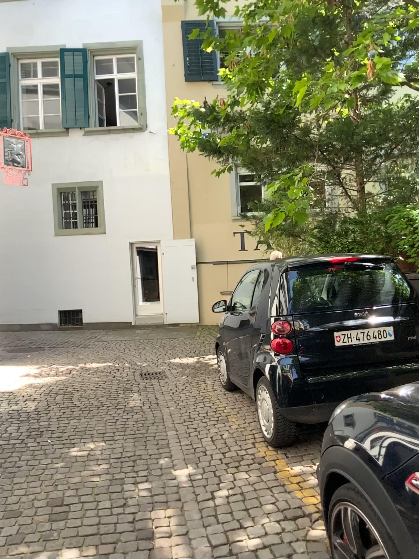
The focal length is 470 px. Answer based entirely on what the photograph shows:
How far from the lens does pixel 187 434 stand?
4203 mm

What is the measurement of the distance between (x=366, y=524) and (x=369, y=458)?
231mm

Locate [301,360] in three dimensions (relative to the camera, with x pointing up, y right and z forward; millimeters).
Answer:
(-629, 693, 3551)

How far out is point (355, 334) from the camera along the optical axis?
12.0ft

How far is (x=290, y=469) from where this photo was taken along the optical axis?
331cm

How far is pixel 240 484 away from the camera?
10.3 ft

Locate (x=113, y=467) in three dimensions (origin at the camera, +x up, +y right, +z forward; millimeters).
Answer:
(-1435, -734, 3527)

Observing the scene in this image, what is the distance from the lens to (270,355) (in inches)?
148

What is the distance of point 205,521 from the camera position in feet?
8.89

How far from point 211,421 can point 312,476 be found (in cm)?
151

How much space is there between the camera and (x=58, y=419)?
4672mm

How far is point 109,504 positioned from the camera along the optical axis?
2951 mm

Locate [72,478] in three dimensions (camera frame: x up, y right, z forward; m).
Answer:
(-1.44, -0.99, 3.34)

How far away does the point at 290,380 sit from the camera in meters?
3.50
